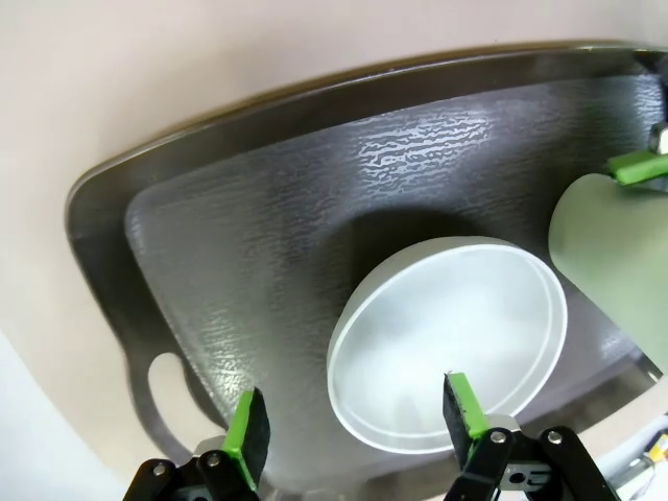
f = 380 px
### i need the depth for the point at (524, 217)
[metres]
approx. 0.194m

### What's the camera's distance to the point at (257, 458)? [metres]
approx. 0.112m

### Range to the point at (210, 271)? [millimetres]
approx. 170mm

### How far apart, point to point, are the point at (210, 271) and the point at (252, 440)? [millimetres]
approx. 84mm

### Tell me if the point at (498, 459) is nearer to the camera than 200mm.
yes

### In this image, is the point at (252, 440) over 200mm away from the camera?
no

